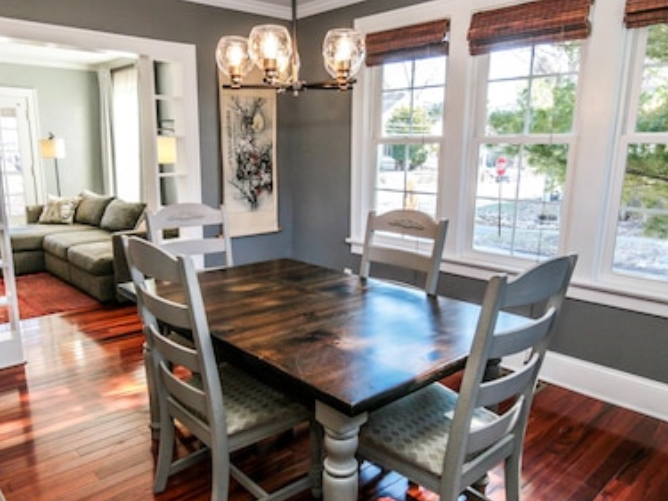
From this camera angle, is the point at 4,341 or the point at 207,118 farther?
the point at 207,118

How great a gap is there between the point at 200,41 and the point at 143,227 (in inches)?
81.4

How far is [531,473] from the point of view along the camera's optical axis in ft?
7.53

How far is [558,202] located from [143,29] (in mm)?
2922

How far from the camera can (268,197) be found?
14.8 ft

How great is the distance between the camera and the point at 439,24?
3421mm

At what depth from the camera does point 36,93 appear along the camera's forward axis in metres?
6.73

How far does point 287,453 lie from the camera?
236 centimetres

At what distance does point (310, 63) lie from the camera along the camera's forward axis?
436cm

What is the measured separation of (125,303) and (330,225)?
6.48 feet

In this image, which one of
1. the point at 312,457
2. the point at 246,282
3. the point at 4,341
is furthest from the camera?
the point at 4,341

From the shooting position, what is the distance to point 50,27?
3159mm

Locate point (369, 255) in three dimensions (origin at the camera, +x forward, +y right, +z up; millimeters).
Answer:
(2718, 175, -30)

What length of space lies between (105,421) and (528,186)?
2.71 meters

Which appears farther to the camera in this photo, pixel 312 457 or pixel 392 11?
pixel 392 11

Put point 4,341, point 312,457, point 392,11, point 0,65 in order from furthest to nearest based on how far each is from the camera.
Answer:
point 0,65 > point 392,11 > point 4,341 > point 312,457

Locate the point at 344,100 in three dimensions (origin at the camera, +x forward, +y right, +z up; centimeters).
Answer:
(414, 7, 116)

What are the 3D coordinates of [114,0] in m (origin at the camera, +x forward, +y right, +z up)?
(3.44, -1.46, 1.64)

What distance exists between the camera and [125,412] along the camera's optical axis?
265cm

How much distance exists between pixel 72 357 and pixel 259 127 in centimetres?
229

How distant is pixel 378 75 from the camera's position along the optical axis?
12.9 ft

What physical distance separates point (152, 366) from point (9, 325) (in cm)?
162

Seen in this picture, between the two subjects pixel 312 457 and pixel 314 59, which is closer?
pixel 312 457
